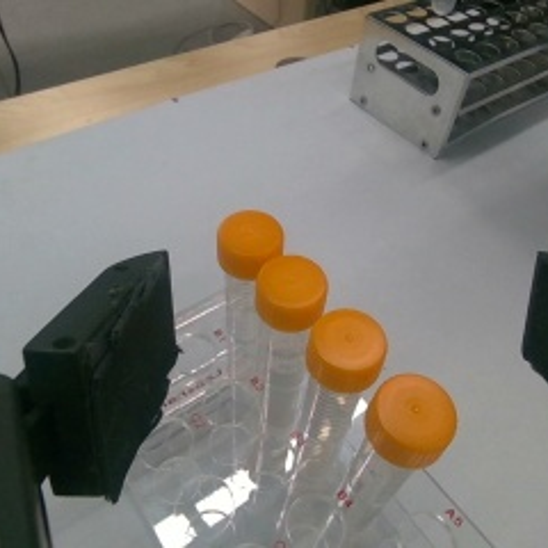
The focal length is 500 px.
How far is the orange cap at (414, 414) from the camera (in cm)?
11.8
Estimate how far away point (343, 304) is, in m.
0.29
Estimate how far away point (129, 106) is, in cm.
43.3
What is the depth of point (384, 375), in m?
0.26
